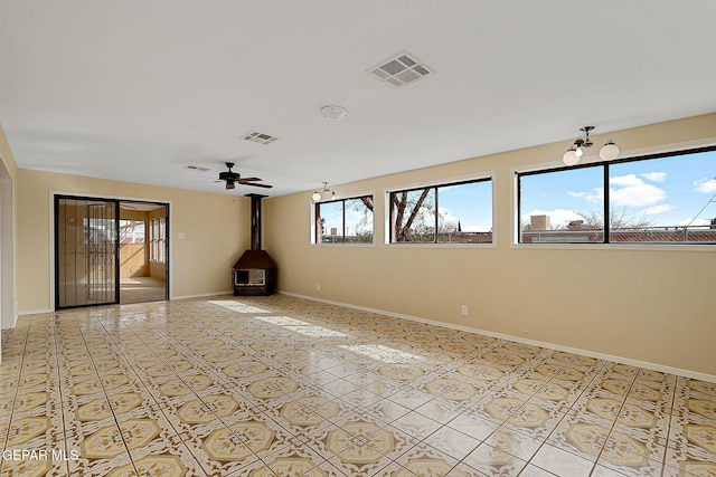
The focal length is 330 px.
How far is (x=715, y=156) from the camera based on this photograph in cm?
315

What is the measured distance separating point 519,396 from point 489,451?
0.90m

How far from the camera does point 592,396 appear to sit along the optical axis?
2.79 metres

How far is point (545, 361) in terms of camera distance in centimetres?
357

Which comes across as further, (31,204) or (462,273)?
(31,204)

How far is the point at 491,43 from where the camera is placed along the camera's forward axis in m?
2.00

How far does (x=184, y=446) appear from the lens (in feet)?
6.89

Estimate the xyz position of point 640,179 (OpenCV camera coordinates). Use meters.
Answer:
(3.00, -0.63, 3.54)

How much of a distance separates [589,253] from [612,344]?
0.99 meters

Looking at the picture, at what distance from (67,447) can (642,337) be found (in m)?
4.86

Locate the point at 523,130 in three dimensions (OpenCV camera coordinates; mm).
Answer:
(1735, -1141, 3508)

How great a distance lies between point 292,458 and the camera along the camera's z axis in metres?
2.00

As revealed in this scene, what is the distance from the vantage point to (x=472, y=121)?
10.7 feet

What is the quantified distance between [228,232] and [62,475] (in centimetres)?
667

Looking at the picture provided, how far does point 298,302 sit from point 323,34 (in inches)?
228

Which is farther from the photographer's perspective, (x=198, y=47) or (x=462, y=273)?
(x=462, y=273)

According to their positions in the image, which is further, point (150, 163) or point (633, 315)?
point (150, 163)

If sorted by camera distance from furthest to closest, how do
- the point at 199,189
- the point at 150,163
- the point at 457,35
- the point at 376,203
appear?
the point at 199,189
the point at 376,203
the point at 150,163
the point at 457,35

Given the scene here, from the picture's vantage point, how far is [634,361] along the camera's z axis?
341 centimetres

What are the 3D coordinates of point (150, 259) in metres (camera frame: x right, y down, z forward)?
(-7.22, 0.74, 11.61)

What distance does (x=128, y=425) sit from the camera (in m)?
2.32

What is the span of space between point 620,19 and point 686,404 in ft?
9.43

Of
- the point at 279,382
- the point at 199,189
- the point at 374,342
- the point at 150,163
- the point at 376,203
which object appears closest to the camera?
the point at 279,382
